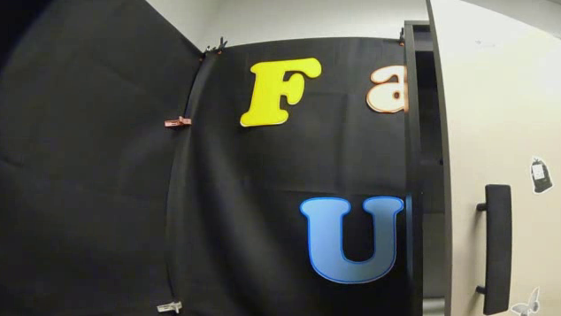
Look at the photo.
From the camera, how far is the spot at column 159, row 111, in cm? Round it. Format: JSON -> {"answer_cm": 99}
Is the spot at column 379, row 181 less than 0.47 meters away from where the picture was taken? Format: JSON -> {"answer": false}
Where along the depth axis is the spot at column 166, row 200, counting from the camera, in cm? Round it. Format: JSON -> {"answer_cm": 98}
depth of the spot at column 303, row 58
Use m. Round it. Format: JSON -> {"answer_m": 1.08}
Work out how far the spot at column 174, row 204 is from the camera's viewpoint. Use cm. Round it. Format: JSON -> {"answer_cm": 98}
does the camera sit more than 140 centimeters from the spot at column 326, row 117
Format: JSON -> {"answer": false}
